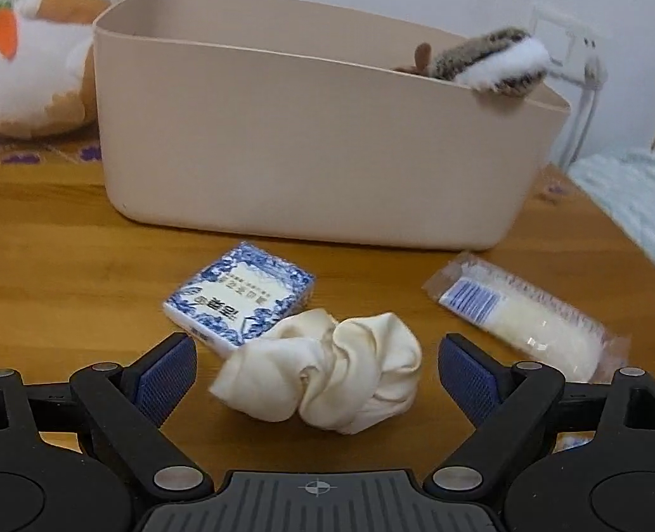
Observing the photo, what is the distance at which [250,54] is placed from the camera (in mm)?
199

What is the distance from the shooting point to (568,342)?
241mm

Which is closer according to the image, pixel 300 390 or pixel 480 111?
pixel 300 390

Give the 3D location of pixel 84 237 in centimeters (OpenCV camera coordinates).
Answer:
(-14.4, -1.5, 25.5)

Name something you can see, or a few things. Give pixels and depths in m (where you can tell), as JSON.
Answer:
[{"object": "wooden desk", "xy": [3, 270], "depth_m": 0.218}, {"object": "brown-and-white plush toy", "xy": [490, 63], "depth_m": 0.213}, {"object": "carrot", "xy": [4, 31], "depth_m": 0.249}, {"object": "blue-and-white tissue pack", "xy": [239, 298], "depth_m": 0.220}, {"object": "cream scrunchie", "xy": [322, 379], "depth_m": 0.170}, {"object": "clear-wrapped white packet", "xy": [522, 326]}]

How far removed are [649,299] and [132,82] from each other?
0.406m

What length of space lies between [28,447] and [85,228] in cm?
22.8

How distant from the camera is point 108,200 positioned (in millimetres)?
287

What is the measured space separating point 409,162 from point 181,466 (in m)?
0.218

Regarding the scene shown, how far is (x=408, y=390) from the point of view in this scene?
0.183m

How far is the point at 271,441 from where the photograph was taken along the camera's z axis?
18.5cm

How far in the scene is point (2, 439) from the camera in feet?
0.204

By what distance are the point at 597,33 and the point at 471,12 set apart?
0.754ft

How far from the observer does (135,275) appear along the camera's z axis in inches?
9.50

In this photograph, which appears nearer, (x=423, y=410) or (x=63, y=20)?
(x=423, y=410)

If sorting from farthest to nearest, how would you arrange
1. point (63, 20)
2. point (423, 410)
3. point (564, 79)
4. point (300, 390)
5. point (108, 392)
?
point (564, 79) → point (63, 20) → point (423, 410) → point (300, 390) → point (108, 392)

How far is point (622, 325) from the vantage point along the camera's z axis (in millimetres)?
294

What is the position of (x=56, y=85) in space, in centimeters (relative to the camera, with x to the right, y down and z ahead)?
(-19.5, -12.6, 27.9)
